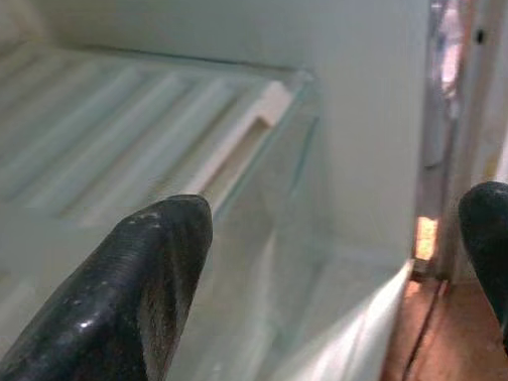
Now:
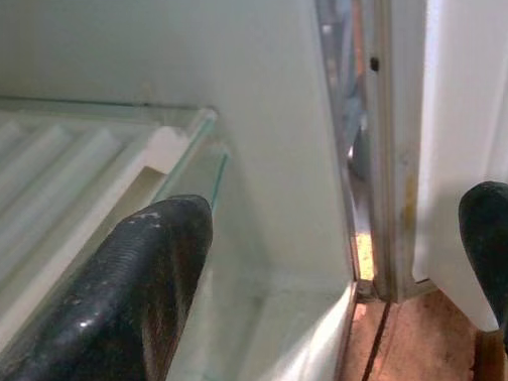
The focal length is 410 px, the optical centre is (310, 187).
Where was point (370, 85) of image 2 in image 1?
[471, 57]
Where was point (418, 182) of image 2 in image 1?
[500, 161]
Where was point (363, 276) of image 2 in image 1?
[419, 255]
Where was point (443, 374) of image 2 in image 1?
[494, 357]
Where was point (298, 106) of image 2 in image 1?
[395, 74]
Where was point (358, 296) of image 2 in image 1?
[413, 274]
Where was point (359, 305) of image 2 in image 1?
[412, 283]
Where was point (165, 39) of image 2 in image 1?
[278, 0]
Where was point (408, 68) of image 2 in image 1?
out of view
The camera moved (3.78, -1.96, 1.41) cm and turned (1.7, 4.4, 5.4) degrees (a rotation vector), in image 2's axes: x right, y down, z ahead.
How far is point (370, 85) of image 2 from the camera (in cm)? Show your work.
In image 1: (471, 57)
Lens distortion: small
With the camera's turn undone = (471, 57) rotated by (-1.7, -4.4, -5.4) degrees = (423, 61)
Shift in x = 423 - 370 = 53 px
Pixels from centre = 423 - 310 = 113 px
Depth = (focal length * move right - pixels from centre * move ahead) / shift = (410 * 3.78 - 113 * 1.41) / 53 = (1549.8 - 159.33) / 53 = 1390.47 / 53 = 26.2 cm
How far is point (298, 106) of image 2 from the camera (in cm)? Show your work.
In image 1: (395, 74)
Lens distortion: small
With the camera's turn undone = (395, 74) rotated by (-1.7, -4.4, -5.4) degrees = (352, 82)
Shift in x = 352 - 298 = 54 px
Pixels from centre = 352 - 310 = 42 px
Depth = (focal length * move right - pixels from centre * move ahead) / shift = (410 * 3.78 - 42 * 1.41) / 54 = (1549.8 - 59.22) / 54 = 1490.58 / 54 = 27.6 cm
